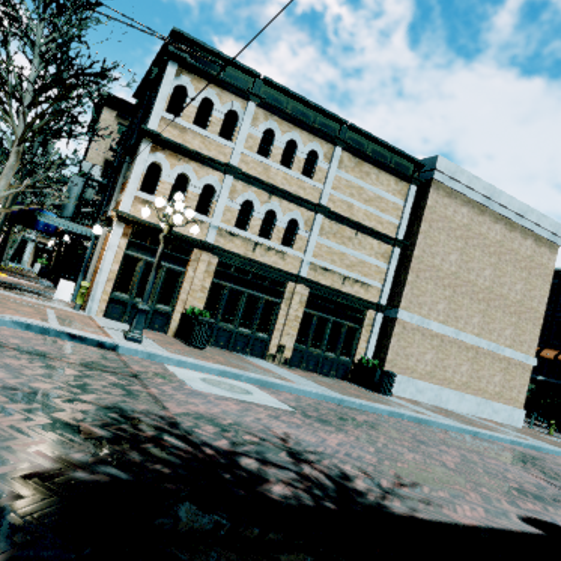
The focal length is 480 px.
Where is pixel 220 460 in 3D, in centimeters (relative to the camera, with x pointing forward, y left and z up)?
(462, 58, -171)

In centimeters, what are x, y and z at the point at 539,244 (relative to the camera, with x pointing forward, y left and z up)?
(2475, -1303, 187)

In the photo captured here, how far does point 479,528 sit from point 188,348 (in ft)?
32.9

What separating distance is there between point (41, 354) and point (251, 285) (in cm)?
1092

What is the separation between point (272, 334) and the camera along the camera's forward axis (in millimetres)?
18010

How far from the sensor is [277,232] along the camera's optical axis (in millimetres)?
17874

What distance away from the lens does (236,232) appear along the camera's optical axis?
1704 cm

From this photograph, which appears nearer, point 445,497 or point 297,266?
point 445,497

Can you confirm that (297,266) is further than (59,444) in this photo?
Yes

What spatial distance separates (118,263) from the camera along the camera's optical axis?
50.2 feet

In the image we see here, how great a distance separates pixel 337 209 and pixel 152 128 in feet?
25.2

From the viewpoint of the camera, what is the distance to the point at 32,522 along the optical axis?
2.55 metres

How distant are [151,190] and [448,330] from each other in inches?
565

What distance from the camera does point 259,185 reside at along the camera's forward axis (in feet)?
57.1

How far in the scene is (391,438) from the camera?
30.3 ft

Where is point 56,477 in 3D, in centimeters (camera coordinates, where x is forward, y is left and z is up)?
(316, 148, -130)

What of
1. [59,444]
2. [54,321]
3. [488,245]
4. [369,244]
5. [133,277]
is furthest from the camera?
[488,245]

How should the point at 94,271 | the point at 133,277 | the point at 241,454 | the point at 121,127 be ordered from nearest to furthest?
the point at 241,454, the point at 133,277, the point at 94,271, the point at 121,127

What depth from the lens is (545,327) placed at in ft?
143

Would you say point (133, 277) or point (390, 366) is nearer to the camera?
point (133, 277)

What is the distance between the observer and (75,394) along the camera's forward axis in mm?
5417

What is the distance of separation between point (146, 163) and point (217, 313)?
5680 millimetres

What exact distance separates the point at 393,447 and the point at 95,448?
18.8 ft
